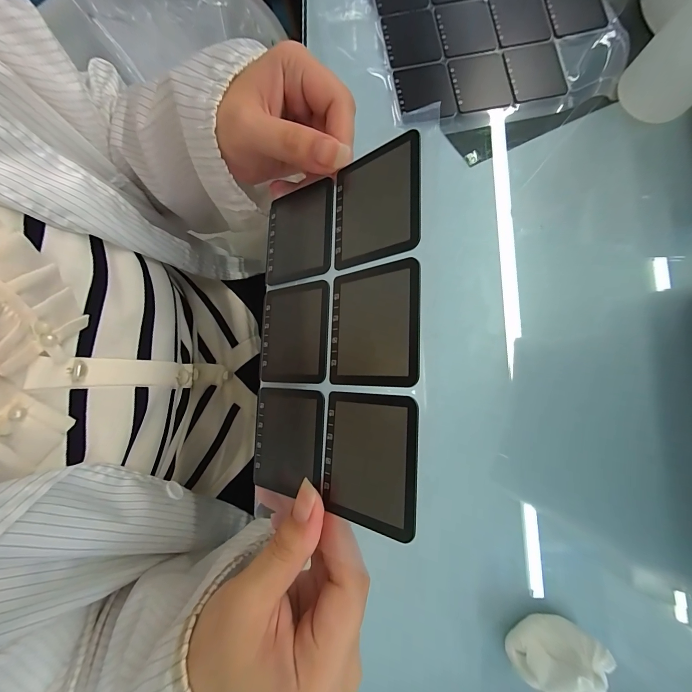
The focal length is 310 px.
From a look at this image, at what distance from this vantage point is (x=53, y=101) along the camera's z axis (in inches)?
8.44

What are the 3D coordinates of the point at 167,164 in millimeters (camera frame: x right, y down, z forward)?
(-133, -135, 234)

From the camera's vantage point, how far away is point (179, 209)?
0.926 ft

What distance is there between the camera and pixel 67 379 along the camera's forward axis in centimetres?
21.2

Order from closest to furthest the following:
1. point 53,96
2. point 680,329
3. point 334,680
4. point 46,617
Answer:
point 334,680 < point 46,617 < point 53,96 < point 680,329

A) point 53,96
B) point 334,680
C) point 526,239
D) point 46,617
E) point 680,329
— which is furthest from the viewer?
point 526,239

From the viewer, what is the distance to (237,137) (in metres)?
0.17

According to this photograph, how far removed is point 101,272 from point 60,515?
0.16m

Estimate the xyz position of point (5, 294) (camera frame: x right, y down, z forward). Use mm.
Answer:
(-186, -28, 171)

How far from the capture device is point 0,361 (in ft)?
0.55

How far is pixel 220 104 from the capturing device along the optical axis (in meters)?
0.17

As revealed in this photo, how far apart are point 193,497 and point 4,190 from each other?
0.25 meters

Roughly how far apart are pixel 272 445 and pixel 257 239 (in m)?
0.43

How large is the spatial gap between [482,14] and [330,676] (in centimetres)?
52.1

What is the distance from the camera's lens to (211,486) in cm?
33.3

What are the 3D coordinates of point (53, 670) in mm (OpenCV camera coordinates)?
(-172, 190, 184)

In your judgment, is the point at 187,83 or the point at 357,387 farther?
the point at 187,83

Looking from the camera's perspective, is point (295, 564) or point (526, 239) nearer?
point (295, 564)

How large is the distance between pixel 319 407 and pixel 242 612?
9.2 centimetres

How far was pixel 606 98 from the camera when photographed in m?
0.28

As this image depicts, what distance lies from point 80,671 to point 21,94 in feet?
1.27

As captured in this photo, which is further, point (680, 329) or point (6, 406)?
point (680, 329)

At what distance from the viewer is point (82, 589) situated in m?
0.20
